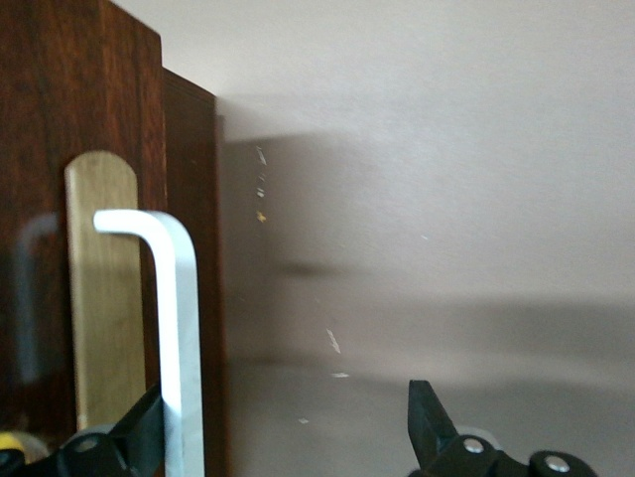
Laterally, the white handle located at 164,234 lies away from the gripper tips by 41mm to the left.
